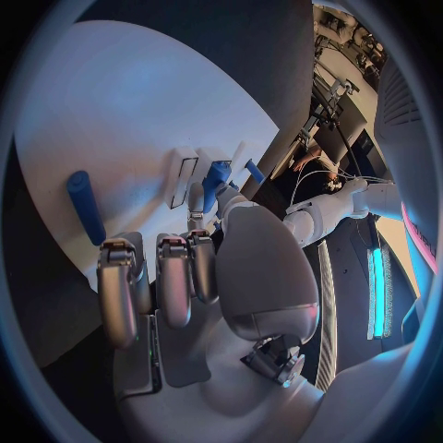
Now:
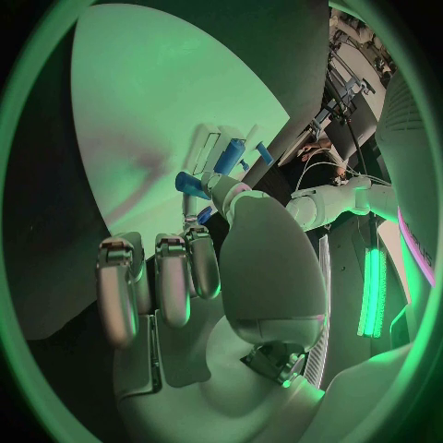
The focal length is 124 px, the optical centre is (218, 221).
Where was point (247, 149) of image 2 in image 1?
[235, 169]
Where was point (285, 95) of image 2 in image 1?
[273, 105]
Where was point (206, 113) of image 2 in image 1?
[178, 136]
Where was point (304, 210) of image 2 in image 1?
[300, 226]
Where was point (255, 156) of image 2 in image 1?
[244, 176]
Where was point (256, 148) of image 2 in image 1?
[245, 166]
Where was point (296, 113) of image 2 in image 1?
[285, 123]
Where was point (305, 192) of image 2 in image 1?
[301, 205]
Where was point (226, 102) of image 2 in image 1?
[203, 120]
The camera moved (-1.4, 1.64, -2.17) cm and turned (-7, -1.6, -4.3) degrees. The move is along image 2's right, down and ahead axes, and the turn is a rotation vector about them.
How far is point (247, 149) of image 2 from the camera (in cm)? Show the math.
Match in image 1: (235, 169)
Lens distortion: too large to triangulate
Depth by eye ≈ 21.7 cm
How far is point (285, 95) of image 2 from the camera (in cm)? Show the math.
Match in image 1: (273, 105)
Lens distortion: too large to triangulate
Depth by eye ≈ 16.6 cm
